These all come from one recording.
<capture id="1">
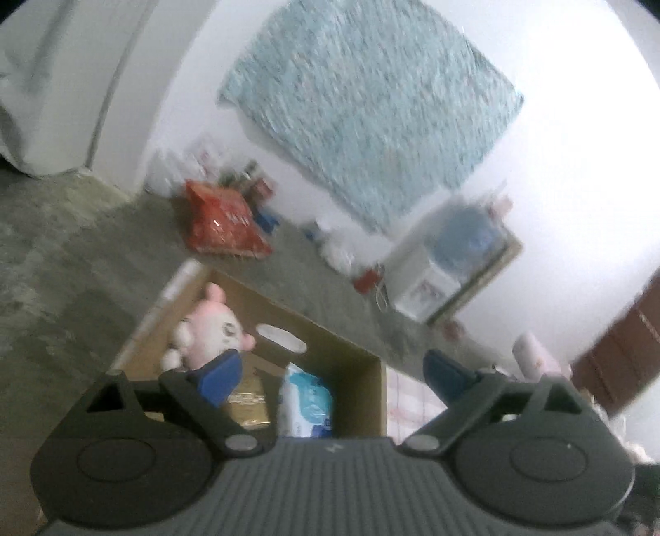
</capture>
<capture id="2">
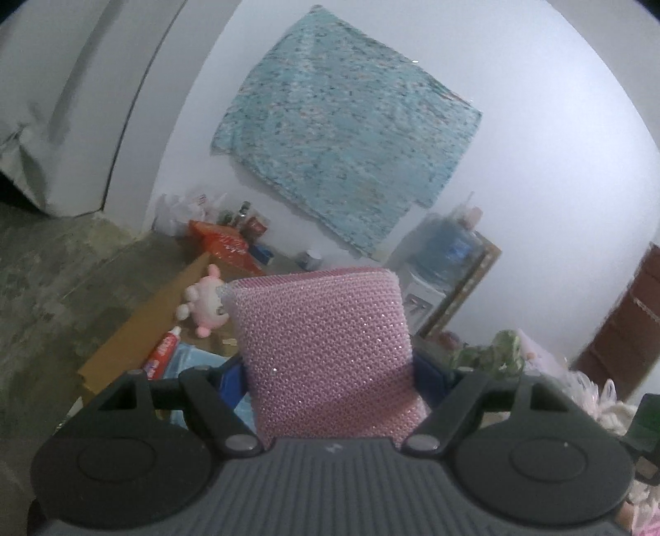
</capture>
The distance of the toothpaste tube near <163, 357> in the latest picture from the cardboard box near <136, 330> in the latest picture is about 8.1 cm.
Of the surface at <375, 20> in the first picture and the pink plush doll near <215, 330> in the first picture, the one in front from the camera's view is the pink plush doll near <215, 330> in the first picture.
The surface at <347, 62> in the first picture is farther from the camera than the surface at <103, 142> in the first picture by 30.6 cm.
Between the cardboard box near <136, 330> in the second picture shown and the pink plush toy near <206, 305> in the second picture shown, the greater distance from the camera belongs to the pink plush toy.
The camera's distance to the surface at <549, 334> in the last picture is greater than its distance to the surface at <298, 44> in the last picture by 76.8 cm.
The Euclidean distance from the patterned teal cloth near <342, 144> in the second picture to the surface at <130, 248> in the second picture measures 127.2 cm.
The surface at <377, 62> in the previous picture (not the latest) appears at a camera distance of 123.9 cm.
